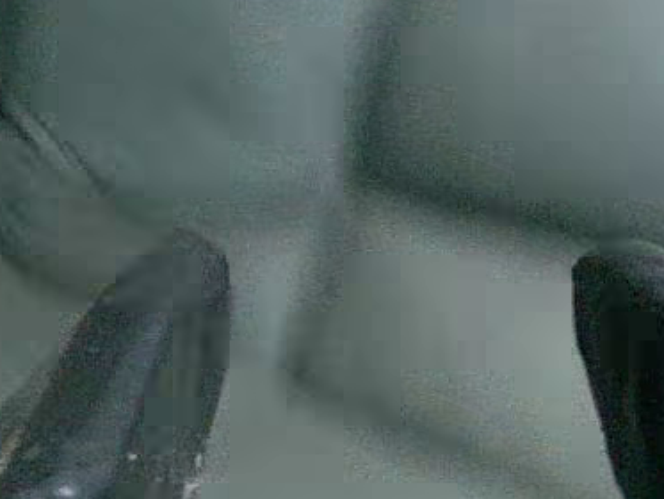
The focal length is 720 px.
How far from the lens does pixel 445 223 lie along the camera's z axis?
81.0 cm

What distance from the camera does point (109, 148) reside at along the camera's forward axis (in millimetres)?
934

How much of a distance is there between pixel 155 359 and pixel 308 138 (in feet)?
2.57

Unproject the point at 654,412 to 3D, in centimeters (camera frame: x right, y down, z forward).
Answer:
(3.4, 1.7, 7.6)

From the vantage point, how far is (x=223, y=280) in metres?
0.09

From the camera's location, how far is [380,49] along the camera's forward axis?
2.696ft

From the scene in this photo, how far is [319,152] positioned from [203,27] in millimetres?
211

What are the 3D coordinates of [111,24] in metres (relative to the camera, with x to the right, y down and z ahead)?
(-0.293, -0.299, 0.937)

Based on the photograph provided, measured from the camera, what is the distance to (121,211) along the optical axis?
3.009ft

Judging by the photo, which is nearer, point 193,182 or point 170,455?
point 170,455

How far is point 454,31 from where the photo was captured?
78.4 cm

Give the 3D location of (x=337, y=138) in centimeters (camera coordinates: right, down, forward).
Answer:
(0.7, -13.2, 84.1)

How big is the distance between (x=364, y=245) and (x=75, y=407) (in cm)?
80.7

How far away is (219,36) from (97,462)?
0.84 m

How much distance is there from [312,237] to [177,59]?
278 mm

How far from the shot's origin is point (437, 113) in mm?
795

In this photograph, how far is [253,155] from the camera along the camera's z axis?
0.85 metres

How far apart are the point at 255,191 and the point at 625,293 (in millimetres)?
789

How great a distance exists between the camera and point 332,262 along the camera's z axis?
0.87 metres
